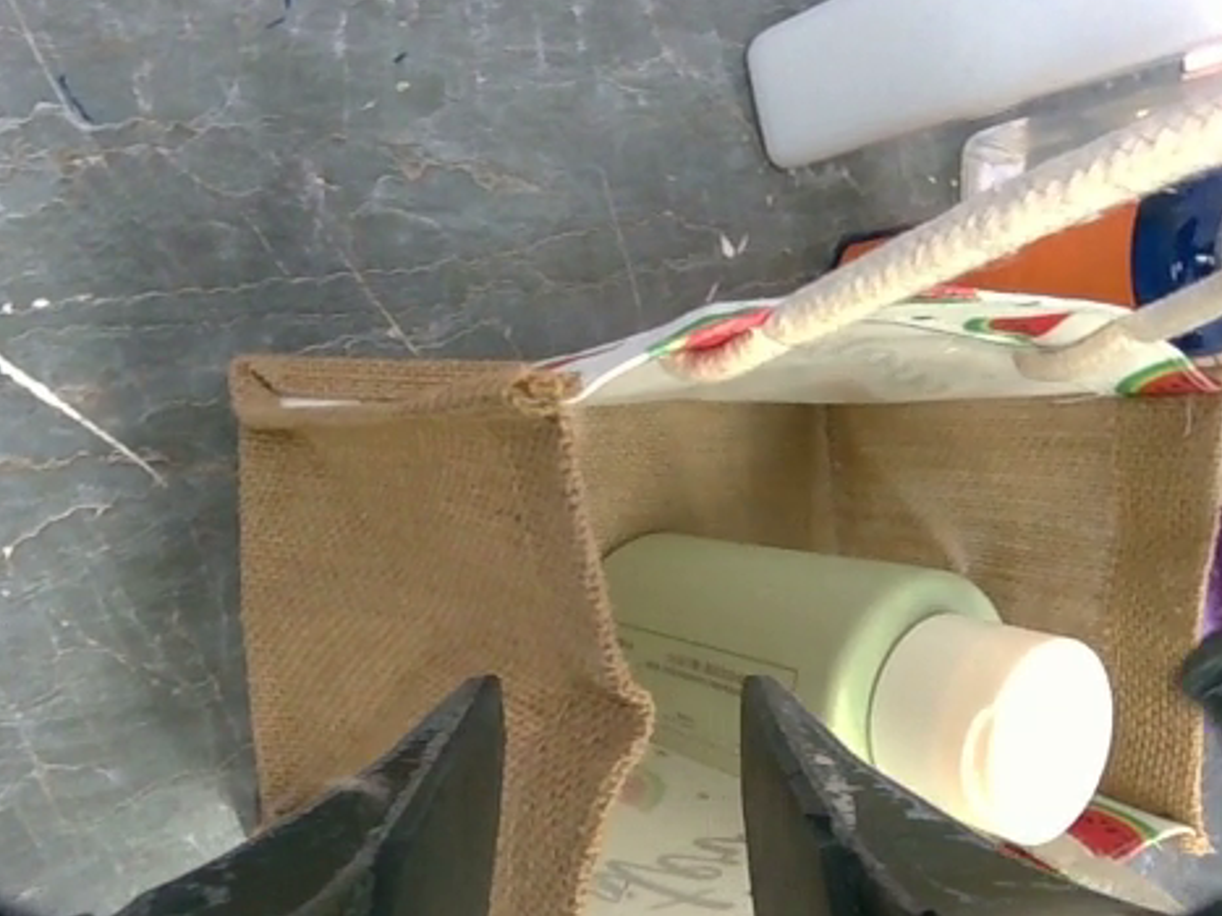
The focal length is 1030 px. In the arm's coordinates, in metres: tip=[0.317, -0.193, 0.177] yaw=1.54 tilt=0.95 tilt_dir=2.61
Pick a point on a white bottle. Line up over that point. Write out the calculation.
White bottle: at (1011, 30)
Spot straight below the gripper: (340, 609)
Gap right in the picture ≈ 0.162 m
Gap up in the picture ≈ 0.150 m
Picture right, in the arm's axes = (cos(yaw), sin(yaw)) = (cos(1.54), sin(1.54)) = (0.031, 1.000)
Picture up, in the arm's axes = (-sin(yaw), cos(yaw)) = (-1.000, 0.031)
Move = gap right × picture right + gap up × picture up = 0.162 × (0.031, 1.000) + 0.150 × (-1.000, 0.031) = (-0.145, 0.167) m
New position = tip + move = (0.317, -0.193) + (-0.145, 0.167) = (0.172, -0.026) m
Length of the move = √((-0.145)² + 0.167²) = 0.221 m
Lined up already (within 0.02 m)? 0.221 ≥ 0.02, so no
